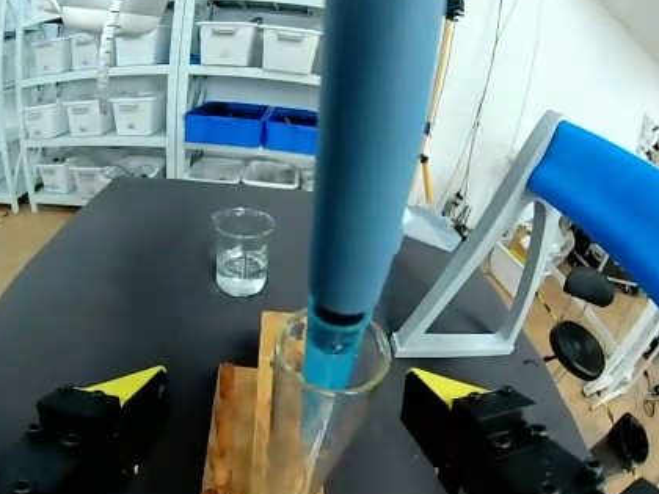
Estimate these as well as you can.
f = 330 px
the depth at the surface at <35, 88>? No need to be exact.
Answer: Approx. 152 cm.
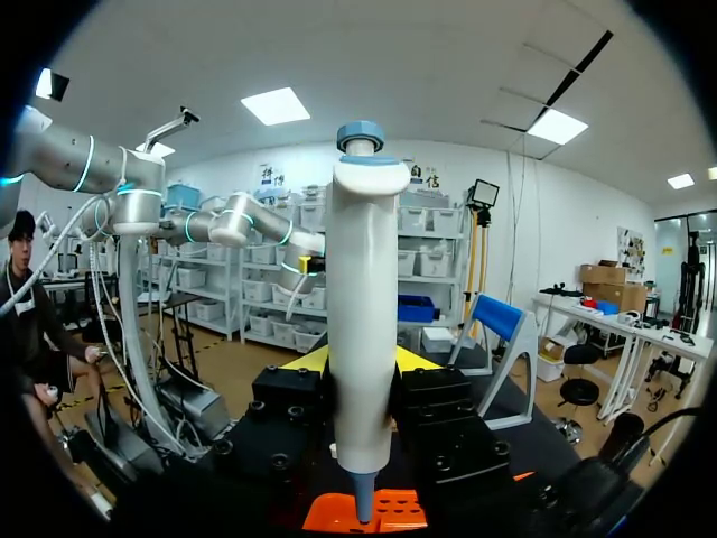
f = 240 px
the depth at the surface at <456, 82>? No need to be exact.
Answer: Approx. 147 cm.
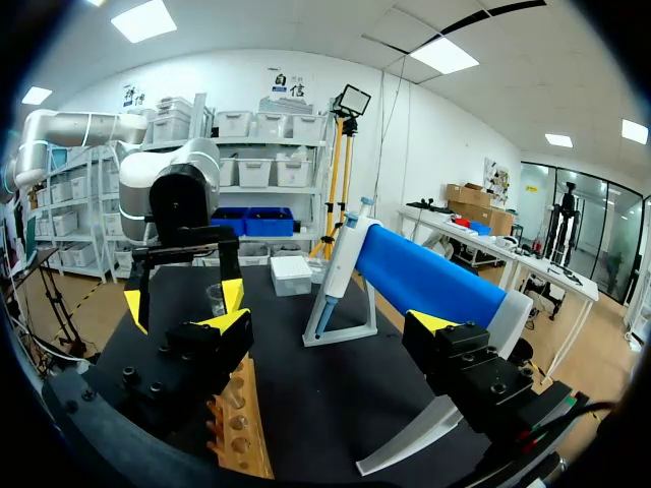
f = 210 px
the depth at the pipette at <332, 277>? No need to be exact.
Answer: Approx. 29 cm.
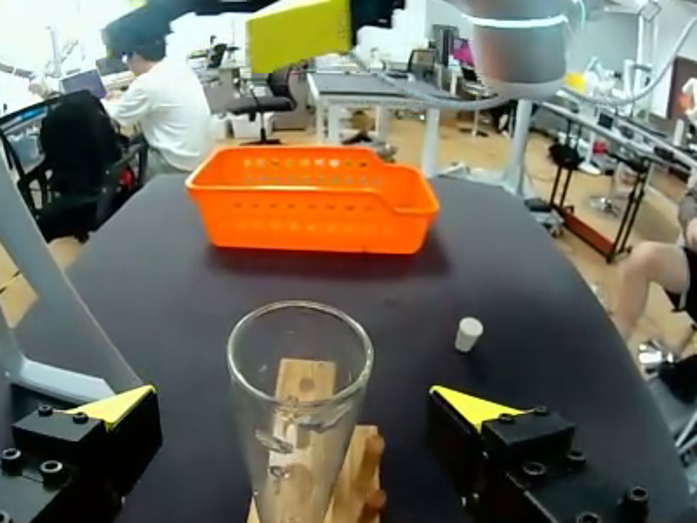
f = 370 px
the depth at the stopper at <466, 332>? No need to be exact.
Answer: Approx. 31 cm.
